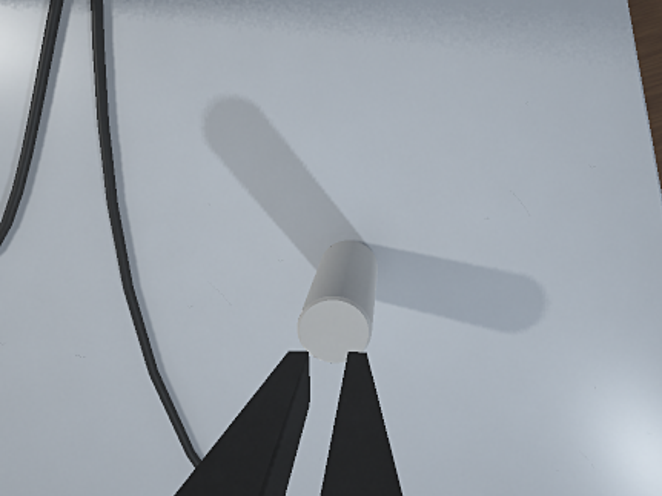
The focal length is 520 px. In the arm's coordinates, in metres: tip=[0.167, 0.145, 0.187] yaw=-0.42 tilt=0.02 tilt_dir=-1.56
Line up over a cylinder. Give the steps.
Cylinder: pixel (340, 303)
Going straight down, the gripper lands at: (368, 192)
Error right in the picture: about -0.008 m
Error up in the picture: about -0.030 m
Picture right, in the arm's axes = (cos(yaw), sin(yaw)) = (cos(-0.42), sin(-0.42)) = (0.913, -0.408)
Picture up, in the arm's axes = (-sin(yaw), cos(yaw)) = (0.408, 0.913)
Move = error right * picture right + error up * picture up = -0.008 * (0.913, -0.408) + (-0.030) * (0.408, 0.913) = (-0.020, -0.024) m
New position = tip + move = (0.167, 0.145) + (-0.020, -0.024) = (0.147, 0.121) m
Distance to move = sqrt((-0.020)^2 + (-0.024)^2) = 0.031 m
Lined up before moving (within 0.02 m)? 0.031 >= 0.02, so no
